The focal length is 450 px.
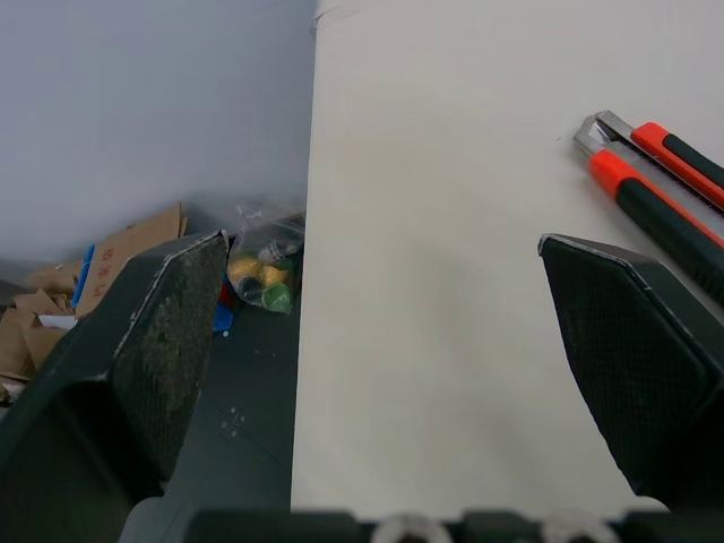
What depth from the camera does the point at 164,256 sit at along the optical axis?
0.07m

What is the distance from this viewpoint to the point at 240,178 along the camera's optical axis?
83.6 centimetres

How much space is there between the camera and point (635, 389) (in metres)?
0.07

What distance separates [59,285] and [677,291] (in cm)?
116.3

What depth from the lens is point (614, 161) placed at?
0.582 feet

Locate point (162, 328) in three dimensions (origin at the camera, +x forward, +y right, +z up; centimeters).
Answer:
(6.6, -3.0, -0.9)

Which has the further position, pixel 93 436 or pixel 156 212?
pixel 156 212

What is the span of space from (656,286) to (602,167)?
5.14 inches

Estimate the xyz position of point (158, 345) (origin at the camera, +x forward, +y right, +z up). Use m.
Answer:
(0.064, -0.030, -0.011)

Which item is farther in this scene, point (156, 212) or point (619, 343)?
point (156, 212)

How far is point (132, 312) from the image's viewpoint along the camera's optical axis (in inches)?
2.40

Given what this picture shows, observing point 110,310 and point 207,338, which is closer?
point 110,310

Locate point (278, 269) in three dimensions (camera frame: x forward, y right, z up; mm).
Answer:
(928, -177, 1)

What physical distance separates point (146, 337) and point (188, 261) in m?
0.02

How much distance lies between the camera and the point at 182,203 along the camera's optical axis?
2.858 feet

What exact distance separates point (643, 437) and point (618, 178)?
136 millimetres

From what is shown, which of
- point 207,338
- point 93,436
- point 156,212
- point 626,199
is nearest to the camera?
point 93,436

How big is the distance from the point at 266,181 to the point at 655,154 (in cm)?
74.3

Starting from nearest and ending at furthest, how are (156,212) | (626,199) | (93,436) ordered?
(93,436) → (626,199) → (156,212)

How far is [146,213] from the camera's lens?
0.89m

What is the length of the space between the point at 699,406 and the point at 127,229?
1015 mm

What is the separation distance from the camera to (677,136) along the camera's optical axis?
0.570 ft

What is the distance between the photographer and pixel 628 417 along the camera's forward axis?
0.07m
